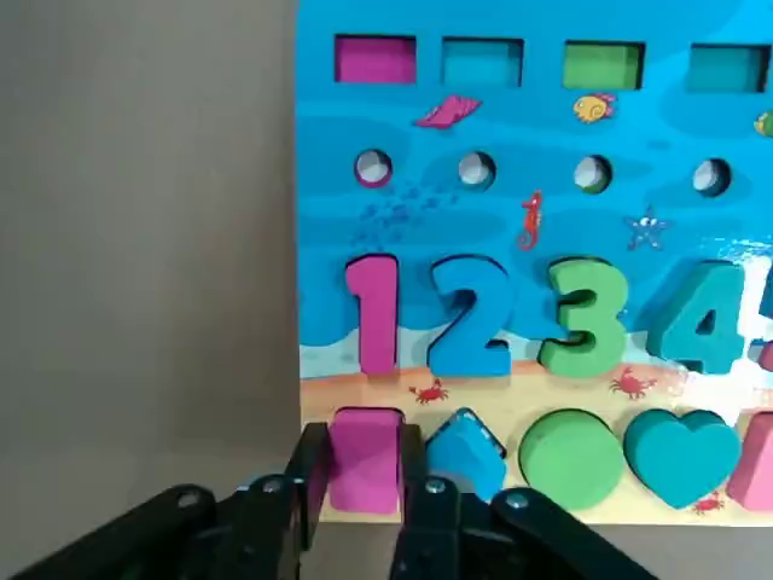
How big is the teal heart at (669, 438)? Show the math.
Actual size: about 3.6 cm
Opposite edges: (644, 412), (717, 486)
Apparent size = sqrt((717 - 644)^2 + (486 - 412)^2) = 104 px
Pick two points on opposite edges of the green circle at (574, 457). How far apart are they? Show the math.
Actual size: about 3.6 cm
Opposite edges: (528, 428), (617, 484)
Apparent size = sqrt((617 - 528)^2 + (484 - 428)^2) = 105 px
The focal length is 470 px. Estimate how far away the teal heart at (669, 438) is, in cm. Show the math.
Depth = focal length * actual size / apparent size = 470 * 3.6 / 104 = 16.3 cm
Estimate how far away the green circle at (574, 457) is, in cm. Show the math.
Depth = focal length * actual size / apparent size = 470 * 3.6 / 105 = 16.1 cm
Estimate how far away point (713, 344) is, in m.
0.150
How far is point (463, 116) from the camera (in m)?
0.142
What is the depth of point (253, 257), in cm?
15.4
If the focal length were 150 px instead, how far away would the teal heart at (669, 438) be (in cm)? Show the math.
Depth = focal length * actual size / apparent size = 150 * 3.6 / 104 = 5.2 cm
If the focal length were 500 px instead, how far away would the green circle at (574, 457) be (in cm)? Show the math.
Depth = focal length * actual size / apparent size = 500 * 3.6 / 105 = 17.1 cm
